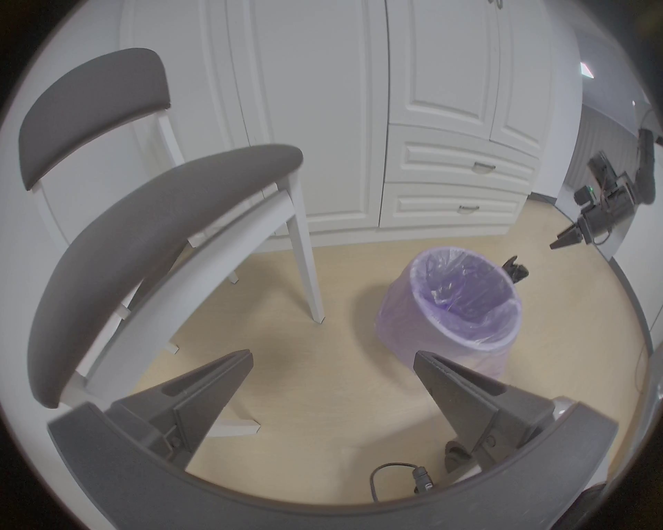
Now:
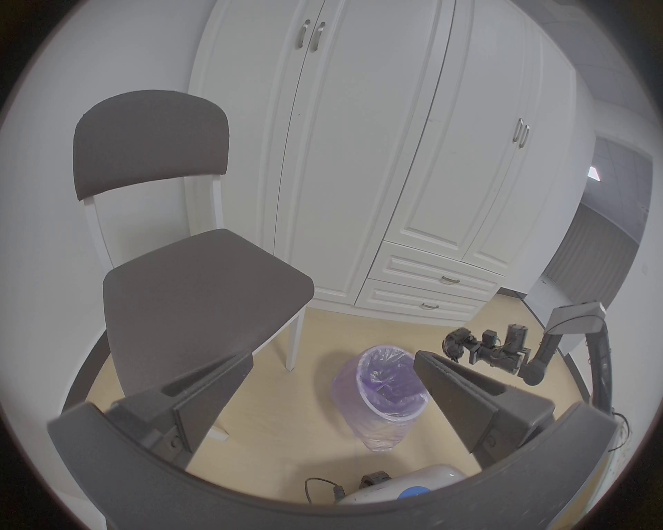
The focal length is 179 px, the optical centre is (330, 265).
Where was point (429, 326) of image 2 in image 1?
[473, 238]
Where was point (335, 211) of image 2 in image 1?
[315, 103]
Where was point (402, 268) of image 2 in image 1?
[423, 158]
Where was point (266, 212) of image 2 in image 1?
[235, 138]
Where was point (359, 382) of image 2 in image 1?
[420, 301]
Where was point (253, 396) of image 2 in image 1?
[281, 366]
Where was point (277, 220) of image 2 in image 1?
[250, 142]
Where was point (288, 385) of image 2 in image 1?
[322, 341]
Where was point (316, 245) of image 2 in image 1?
[307, 155]
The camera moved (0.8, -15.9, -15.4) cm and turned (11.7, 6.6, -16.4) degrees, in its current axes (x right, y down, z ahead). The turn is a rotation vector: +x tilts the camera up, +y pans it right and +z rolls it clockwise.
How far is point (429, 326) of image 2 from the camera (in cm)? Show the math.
In image 1: (473, 238)
Lens distortion: too large to triangulate
Depth: about 95.2 cm
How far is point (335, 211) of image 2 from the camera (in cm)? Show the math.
In image 1: (315, 103)
Lens distortion: too large to triangulate
Depth: about 60.1 cm
